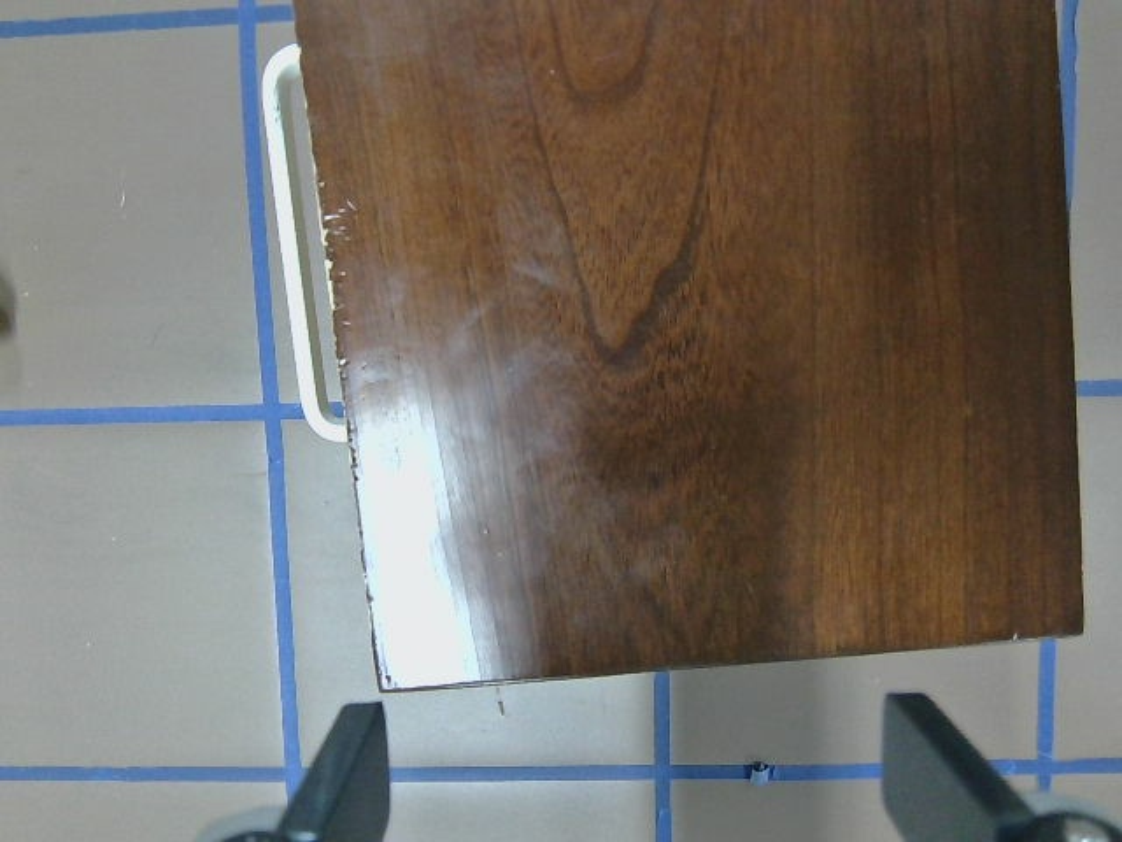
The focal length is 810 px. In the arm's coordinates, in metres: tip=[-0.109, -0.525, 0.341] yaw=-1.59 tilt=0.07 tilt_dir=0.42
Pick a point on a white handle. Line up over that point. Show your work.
White handle: pixel (283, 71)
Where the gripper would land: (615, 563)
Offset right in the picture ≈ -0.134 m
Offset up in the picture ≈ 0.199 m
Picture right, in the arm's axes = (cos(yaw), sin(yaw)) = (cos(-1.59), sin(-1.59)) = (-0.019, -1.000)
Picture up, in the arm's axes = (-sin(yaw), cos(yaw)) = (1.000, -0.019)
Move = offset right × picture right + offset up × picture up = -0.134 × (-0.019, -1.000) + 0.199 × (1.000, -0.019) = (0.202, 0.130) m
New position = tip + move = (-0.109, -0.525) + (0.202, 0.130) = (0.093, -0.395) m
Distance to move = √(0.202² + 0.130²) = 0.240 m
Lined up already (within 0.02 m)? 0.240 ≥ 0.02, so no
